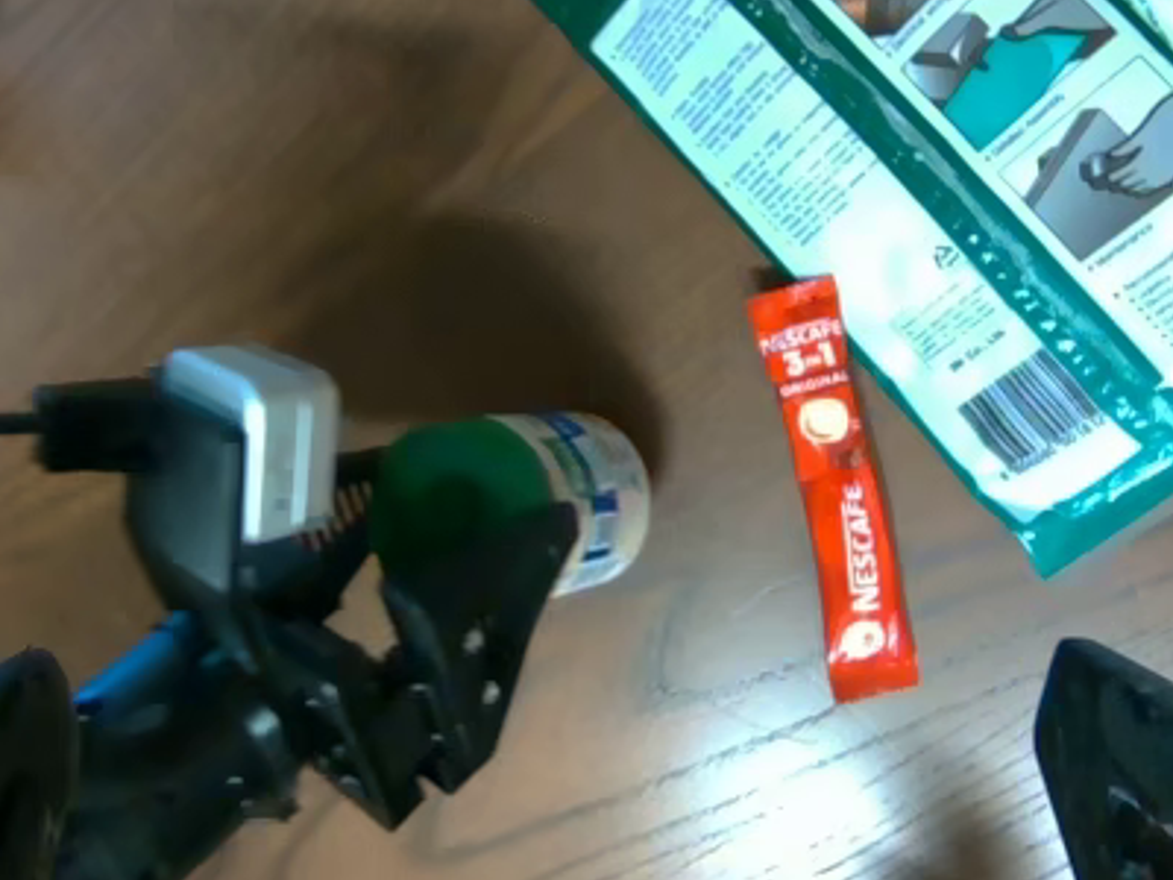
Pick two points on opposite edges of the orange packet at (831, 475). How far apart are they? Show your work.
True span ≈ 15.4 cm
Endpoints: (790, 284), (879, 691)
Span in the image = sqrt((879 - 790)^2 + (691 - 284)^2) = 417 px
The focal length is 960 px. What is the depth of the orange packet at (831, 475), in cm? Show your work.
Distance from the camera = focal length * true span / span in the image = 960 * 15.4 / 417 = 35.5 cm
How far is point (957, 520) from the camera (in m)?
0.346
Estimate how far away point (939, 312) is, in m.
0.331
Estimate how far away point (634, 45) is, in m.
0.364
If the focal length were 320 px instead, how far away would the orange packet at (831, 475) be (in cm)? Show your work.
Distance from the camera = focal length * true span / span in the image = 320 * 15.4 / 417 = 11.8 cm
